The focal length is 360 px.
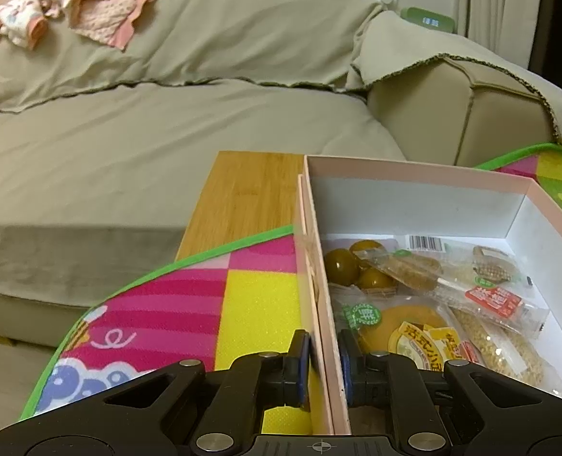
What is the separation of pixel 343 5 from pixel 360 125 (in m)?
0.42

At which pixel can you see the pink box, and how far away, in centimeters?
(420, 172), 25.5 centimeters

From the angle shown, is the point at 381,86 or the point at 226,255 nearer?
the point at 226,255

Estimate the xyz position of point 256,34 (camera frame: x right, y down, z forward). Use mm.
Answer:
(-79, -534, 891)

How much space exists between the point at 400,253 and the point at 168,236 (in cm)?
33.8

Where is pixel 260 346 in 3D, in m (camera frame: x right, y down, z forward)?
(-0.013, 0.068, 0.201)

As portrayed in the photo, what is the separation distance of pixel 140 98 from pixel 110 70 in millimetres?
258

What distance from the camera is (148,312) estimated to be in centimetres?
21.4

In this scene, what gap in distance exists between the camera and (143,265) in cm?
50.4

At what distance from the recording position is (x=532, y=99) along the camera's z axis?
0.36m

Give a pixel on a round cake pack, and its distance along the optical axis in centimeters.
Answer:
(408, 332), 17.1 centimeters

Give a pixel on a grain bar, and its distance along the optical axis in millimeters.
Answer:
(506, 346), 171 millimeters

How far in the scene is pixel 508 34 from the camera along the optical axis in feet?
2.12

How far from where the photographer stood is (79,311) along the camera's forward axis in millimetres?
574

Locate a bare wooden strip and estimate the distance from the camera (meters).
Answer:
(247, 193), 0.355 meters

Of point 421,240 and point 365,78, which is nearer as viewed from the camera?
point 421,240

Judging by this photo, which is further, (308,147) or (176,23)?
(176,23)

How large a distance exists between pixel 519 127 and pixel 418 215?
0.867 feet

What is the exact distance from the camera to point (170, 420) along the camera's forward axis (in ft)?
0.22

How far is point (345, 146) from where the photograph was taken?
0.62m

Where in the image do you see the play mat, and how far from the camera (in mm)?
(242, 298), 230 mm

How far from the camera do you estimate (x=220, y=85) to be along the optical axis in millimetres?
887
